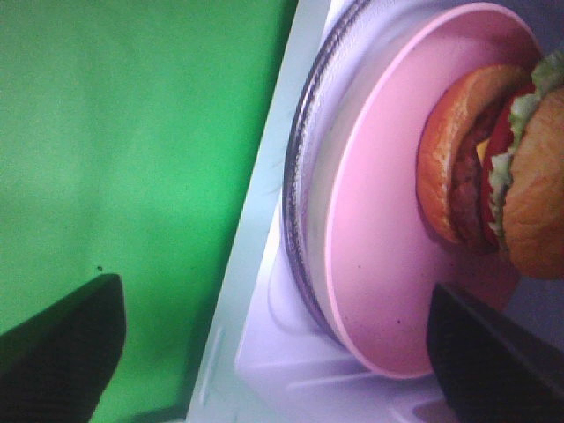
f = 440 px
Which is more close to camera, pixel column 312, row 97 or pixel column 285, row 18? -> pixel column 312, row 97
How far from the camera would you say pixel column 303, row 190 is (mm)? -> 200
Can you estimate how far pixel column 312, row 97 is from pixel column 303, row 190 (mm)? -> 42
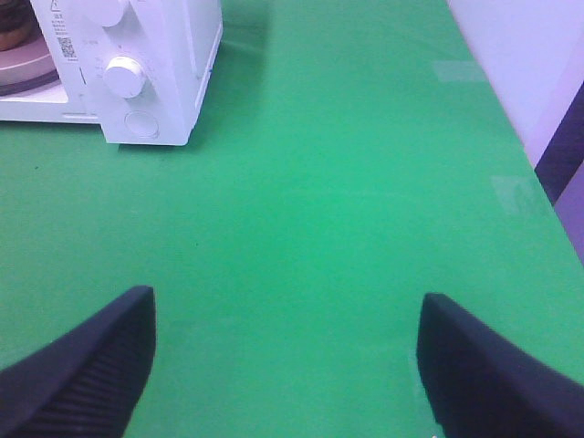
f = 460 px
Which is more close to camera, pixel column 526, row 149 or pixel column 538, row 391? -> pixel column 538, row 391
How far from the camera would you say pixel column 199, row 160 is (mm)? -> 525
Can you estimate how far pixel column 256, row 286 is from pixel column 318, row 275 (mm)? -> 57
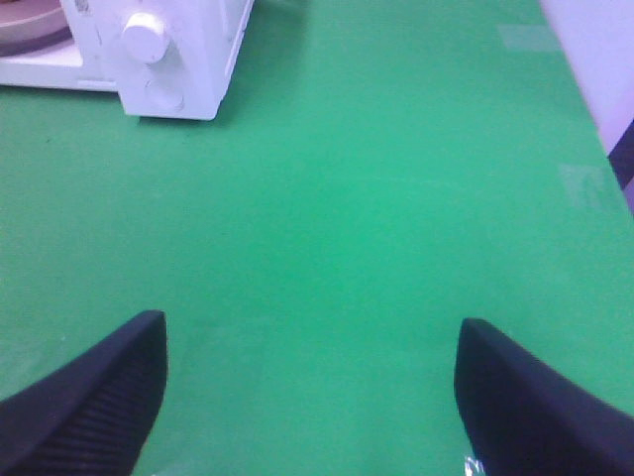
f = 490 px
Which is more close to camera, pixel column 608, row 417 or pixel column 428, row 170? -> pixel column 608, row 417
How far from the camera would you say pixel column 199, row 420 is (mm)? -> 336
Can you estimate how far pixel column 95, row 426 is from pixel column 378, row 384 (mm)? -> 293
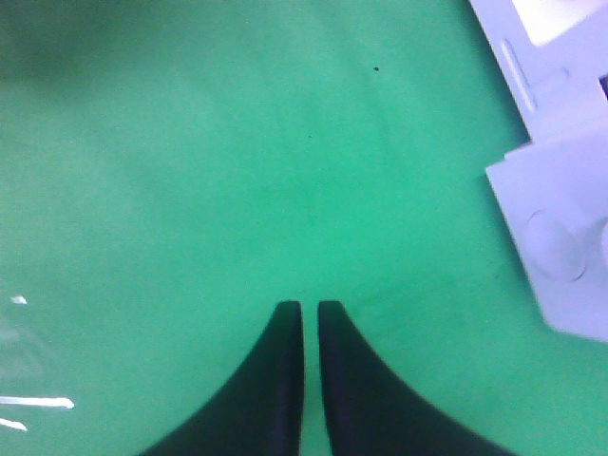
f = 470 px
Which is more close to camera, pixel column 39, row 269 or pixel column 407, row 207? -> pixel column 39, row 269
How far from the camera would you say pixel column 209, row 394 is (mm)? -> 225
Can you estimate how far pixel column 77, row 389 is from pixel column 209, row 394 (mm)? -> 58
